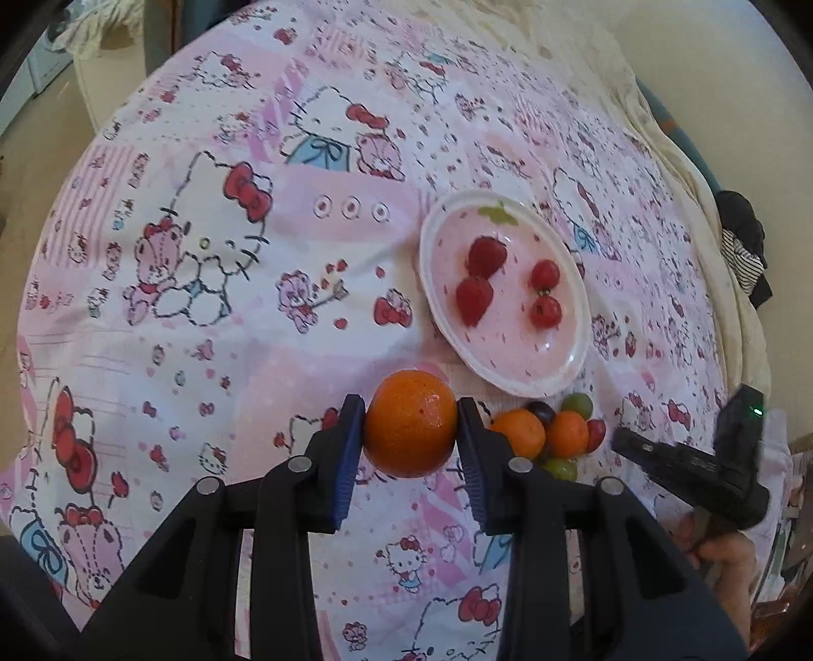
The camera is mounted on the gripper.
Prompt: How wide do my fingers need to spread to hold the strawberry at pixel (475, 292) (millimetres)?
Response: Roughly 29 mm.

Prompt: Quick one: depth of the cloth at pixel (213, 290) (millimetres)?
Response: The camera is 174 mm from the cloth at pixel (213, 290).

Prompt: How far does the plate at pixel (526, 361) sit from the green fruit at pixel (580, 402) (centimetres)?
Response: I'd say 6.7 cm.

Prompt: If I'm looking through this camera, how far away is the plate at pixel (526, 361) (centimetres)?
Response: The camera is 26.7 cm from the plate at pixel (526, 361).

